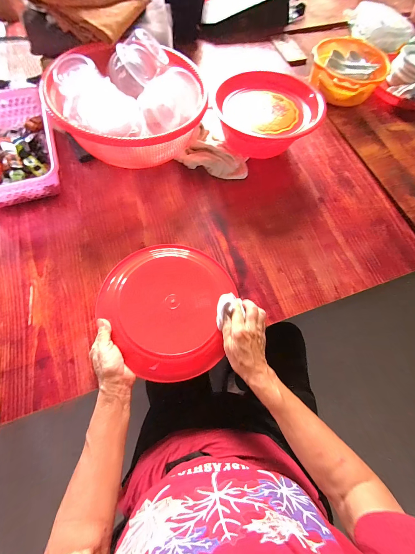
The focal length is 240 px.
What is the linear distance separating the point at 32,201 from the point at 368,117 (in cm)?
94.4

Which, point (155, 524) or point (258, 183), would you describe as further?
point (258, 183)

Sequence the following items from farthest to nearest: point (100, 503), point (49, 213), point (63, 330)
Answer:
point (49, 213), point (63, 330), point (100, 503)

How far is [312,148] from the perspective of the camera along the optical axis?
0.637m

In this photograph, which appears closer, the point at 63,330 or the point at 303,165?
the point at 63,330

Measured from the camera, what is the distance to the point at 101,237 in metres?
0.521

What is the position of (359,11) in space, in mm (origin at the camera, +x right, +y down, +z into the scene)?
(530, -925, 831)

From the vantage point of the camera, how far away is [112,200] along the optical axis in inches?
22.10

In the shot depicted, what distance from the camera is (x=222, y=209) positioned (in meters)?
0.565

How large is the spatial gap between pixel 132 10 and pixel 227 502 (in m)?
0.964

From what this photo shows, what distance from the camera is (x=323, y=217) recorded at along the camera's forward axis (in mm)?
568

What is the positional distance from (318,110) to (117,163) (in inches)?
18.90

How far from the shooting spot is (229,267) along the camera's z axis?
51.0 cm

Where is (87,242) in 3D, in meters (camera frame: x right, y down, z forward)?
(-0.260, -0.074, 0.516)

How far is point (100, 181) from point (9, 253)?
254 mm

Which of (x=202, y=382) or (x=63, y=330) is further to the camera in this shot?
(x=202, y=382)

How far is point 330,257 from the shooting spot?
0.531 meters

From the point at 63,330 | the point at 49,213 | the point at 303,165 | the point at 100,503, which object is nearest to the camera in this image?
the point at 100,503

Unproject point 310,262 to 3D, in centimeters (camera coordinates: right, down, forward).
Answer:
(22.7, -3.2, 52.3)

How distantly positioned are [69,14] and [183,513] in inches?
36.07

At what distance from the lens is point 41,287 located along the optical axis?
1.564 ft

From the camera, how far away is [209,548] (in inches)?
8.44

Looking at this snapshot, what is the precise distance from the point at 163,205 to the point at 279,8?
2.862ft
